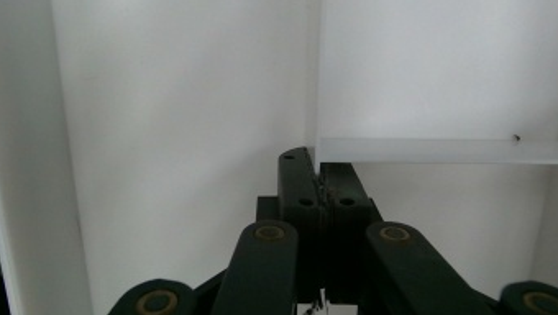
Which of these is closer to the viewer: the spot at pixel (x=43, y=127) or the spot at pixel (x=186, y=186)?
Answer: spot at pixel (x=43, y=127)
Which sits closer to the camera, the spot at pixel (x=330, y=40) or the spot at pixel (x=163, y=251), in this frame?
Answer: spot at pixel (x=330, y=40)
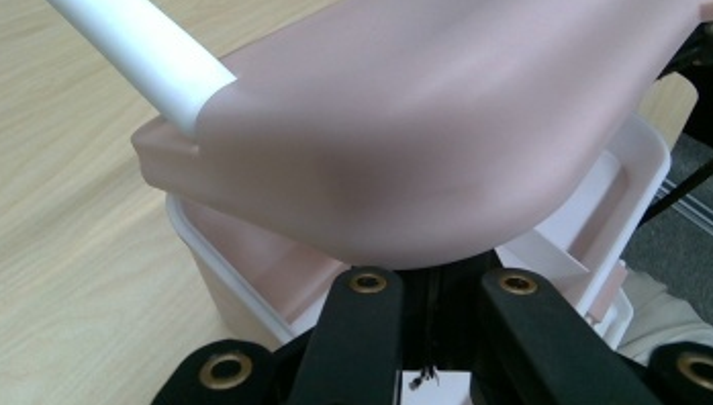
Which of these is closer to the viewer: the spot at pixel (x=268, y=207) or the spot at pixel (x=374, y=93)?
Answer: spot at pixel (x=374, y=93)
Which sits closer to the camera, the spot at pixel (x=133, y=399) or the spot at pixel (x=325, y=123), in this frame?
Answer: spot at pixel (x=325, y=123)
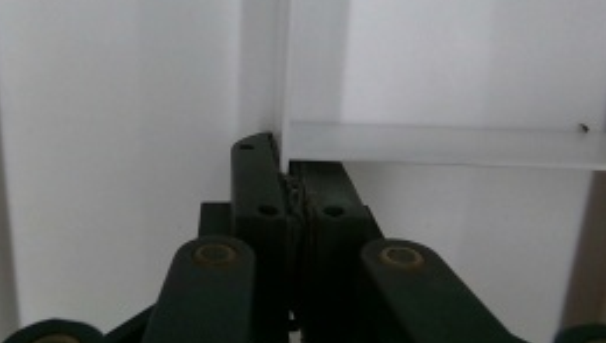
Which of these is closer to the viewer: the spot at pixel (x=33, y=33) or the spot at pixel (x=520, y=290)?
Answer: spot at pixel (x=33, y=33)
